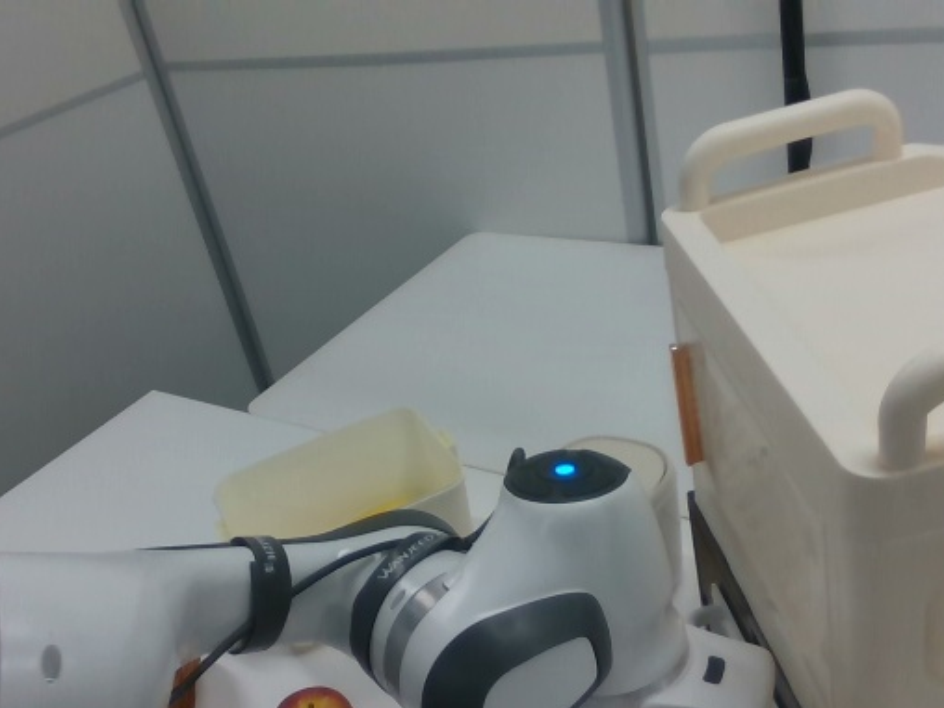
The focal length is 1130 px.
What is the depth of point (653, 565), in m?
0.621
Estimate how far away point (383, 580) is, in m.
0.641
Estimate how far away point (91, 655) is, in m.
0.472
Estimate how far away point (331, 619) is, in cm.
66.8
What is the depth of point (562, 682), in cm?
59.3
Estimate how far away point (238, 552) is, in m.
0.628
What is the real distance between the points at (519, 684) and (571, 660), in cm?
3.2
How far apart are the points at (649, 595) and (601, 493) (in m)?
0.070
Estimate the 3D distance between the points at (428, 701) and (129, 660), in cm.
16.7
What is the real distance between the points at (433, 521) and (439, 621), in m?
0.121
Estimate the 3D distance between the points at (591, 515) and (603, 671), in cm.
8.9
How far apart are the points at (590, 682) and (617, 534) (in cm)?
8.1
